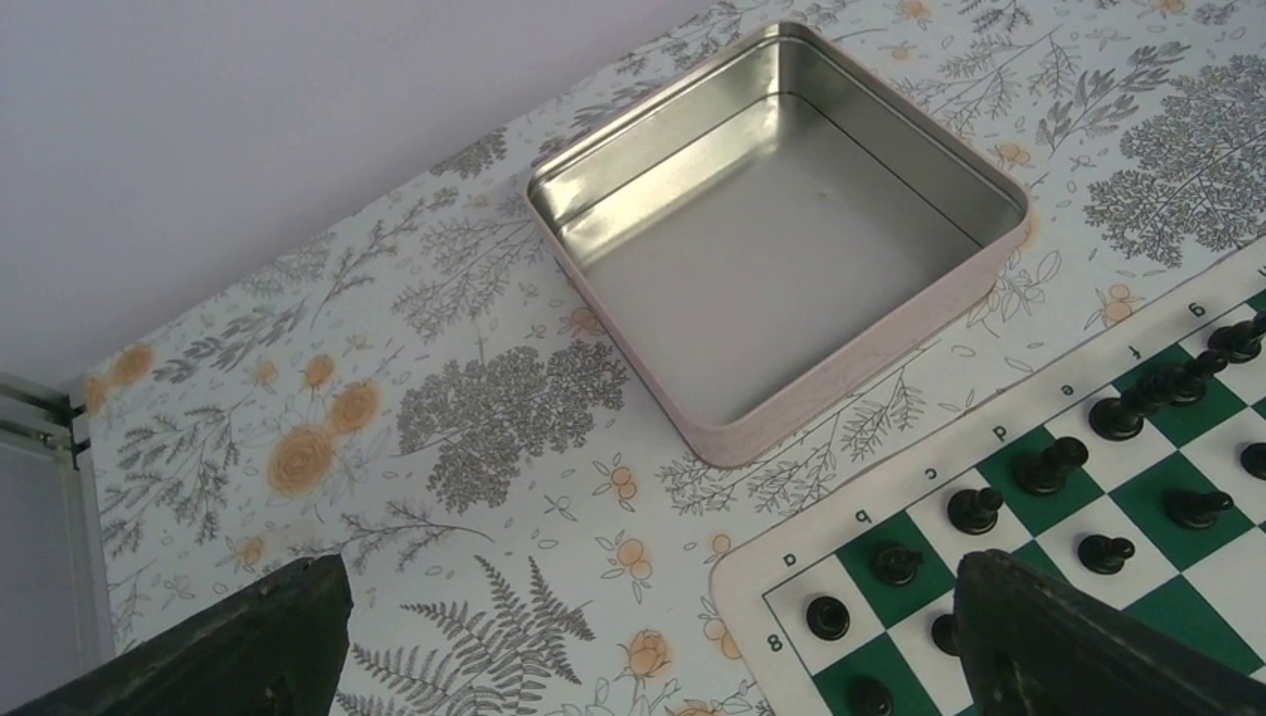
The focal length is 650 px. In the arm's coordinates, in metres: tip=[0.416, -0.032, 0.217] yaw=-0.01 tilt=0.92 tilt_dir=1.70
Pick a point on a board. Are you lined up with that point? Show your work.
Board: at (1189, 582)
Spot straight below the gripper: (738, 652)
Gap right in the picture ≈ 0.179 m
Gap up in the picture ≈ 0.022 m
Picture right, in the arm's axes = (cos(yaw), sin(yaw)) = (cos(-0.01), sin(-0.01)) = (1.000, -0.010)
Picture up, in the arm's axes = (-sin(yaw), cos(yaw)) = (0.010, 1.000)
Move = gap right · picture right + gap up · picture up = 0.179 · (1.000, -0.010) + 0.022 · (0.010, 1.000) = (0.179, 0.020) m
Goal = tip + move = (0.416, -0.032) + (0.179, 0.020) = (0.595, -0.012) m
Length of the move = √(0.179² + 0.020²) = 0.180 m
Lined up (within 0.02 m)? 0.180 ≥ 0.02, so no
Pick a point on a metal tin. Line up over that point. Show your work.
Metal tin: at (780, 224)
Spot straight below the gripper: (738, 652)
Gap right in the picture ≈ 0.040 m
Gap up in the picture ≈ 0.219 m
Picture right, in the arm's axes = (cos(yaw), sin(yaw)) = (cos(-0.01), sin(-0.01)) = (1.000, -0.010)
Picture up, in the arm's axes = (-sin(yaw), cos(yaw)) = (0.010, 1.000)
Move = gap right · picture right + gap up · picture up = 0.040 · (1.000, -0.010) + 0.219 · (0.010, 1.000) = (0.042, 0.219) m
Goal = tip + move = (0.416, -0.032) + (0.042, 0.219) = (0.458, 0.187) m
Length of the move = √(0.042² + 0.219²) = 0.223 m
Lined up to begin with (within 0.02 m)? 0.223 ≥ 0.02, so no
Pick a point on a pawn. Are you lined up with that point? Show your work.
Pawn: at (1105, 552)
Spot straight below the gripper: (738, 652)
Gap right in the picture ≈ 0.148 m
Gap up in the picture ≈ 0.032 m
Picture right, in the arm's axes = (cos(yaw), sin(yaw)) = (cos(-0.01), sin(-0.01)) = (1.000, -0.010)
Picture up, in the arm's axes = (-sin(yaw), cos(yaw)) = (0.010, 1.000)
Move = gap right · picture right + gap up · picture up = 0.148 · (1.000, -0.010) + 0.032 · (0.010, 1.000) = (0.148, 0.031) m
Goal = tip + move = (0.416, -0.032) + (0.148, 0.031) = (0.564, -0.001) m
Length of the move = √(0.148² + 0.031²) = 0.151 m
Lined up (within 0.02 m)? 0.151 ≥ 0.02, so no
